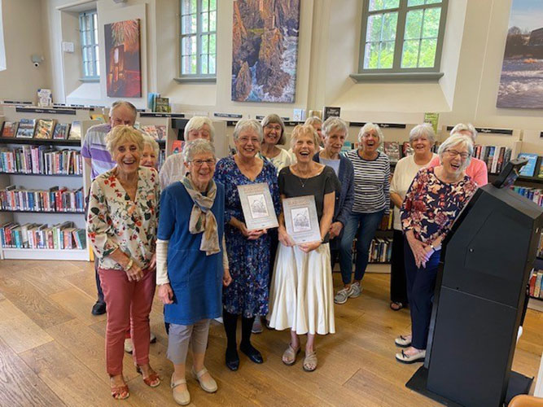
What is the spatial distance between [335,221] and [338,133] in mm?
673

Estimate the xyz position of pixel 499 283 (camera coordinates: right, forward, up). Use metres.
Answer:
(1.09, 1.80, -0.39)

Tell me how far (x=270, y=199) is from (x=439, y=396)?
1.49m

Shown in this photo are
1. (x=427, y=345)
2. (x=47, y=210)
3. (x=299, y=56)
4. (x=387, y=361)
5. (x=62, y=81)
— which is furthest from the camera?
(x=62, y=81)

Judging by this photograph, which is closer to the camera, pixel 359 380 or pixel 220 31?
pixel 359 380

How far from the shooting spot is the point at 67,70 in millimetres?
9820

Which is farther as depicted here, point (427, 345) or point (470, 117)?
point (470, 117)

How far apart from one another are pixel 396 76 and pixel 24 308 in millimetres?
5253

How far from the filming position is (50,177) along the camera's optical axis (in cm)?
405

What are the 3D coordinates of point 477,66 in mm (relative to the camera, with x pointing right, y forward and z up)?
(2394, 4367, 1594)

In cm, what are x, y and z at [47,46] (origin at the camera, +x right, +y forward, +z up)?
(-595, 999, 417)

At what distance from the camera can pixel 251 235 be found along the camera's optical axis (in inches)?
85.5

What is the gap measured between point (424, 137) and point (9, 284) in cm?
386

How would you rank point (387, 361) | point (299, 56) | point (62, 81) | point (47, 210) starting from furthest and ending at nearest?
point (62, 81) > point (299, 56) > point (47, 210) > point (387, 361)

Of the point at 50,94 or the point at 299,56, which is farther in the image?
the point at 50,94

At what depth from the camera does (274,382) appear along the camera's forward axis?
2295 millimetres

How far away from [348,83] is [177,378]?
4.98 metres

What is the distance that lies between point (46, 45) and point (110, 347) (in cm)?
1070

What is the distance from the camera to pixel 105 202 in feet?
6.11

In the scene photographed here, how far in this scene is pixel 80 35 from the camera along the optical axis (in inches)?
388

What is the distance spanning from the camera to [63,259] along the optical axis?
159 inches

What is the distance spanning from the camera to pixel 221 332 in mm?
2836

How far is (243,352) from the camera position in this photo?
254 centimetres
